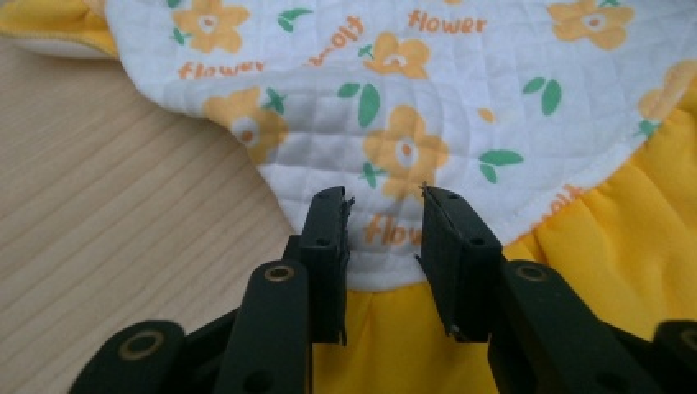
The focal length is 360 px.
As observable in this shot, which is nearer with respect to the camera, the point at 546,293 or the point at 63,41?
the point at 546,293

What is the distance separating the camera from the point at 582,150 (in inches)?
4.59

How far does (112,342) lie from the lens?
0.184 feet

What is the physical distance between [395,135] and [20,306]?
12.5 centimetres

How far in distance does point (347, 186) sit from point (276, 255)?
1.36 inches

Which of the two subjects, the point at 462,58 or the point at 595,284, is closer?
the point at 595,284

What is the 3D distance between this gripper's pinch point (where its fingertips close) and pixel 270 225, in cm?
3.6

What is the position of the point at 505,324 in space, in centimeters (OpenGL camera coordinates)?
(3.1, -2.5, -6.8)

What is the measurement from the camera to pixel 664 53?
0.123 metres

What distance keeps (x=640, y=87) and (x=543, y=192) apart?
0.177 ft

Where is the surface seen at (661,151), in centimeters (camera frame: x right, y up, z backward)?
(10.4, 1.5, -11.6)

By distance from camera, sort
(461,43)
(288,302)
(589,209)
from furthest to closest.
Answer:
(461,43)
(589,209)
(288,302)

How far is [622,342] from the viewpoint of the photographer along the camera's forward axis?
60 mm

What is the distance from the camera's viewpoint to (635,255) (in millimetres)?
105

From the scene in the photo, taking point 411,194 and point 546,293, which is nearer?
point 546,293

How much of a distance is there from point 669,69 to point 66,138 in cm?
21.4

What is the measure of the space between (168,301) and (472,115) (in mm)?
115

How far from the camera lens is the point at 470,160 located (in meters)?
0.101

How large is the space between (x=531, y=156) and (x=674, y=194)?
45 millimetres

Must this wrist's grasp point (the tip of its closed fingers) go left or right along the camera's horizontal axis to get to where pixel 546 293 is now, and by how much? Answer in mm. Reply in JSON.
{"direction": "right", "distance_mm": 24}

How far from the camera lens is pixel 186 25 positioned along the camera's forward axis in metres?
0.130

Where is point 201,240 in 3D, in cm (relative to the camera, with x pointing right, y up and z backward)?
(-4.7, -1.4, -11.4)

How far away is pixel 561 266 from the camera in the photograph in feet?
0.310

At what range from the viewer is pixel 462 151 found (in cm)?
10.1

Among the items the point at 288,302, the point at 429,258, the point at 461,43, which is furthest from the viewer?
the point at 461,43

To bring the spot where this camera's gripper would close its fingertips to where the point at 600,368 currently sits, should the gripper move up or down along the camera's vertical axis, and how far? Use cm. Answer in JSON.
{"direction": "down", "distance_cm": 1.6}

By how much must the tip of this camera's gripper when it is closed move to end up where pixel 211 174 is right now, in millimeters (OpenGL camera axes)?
(-58, 14, -10)
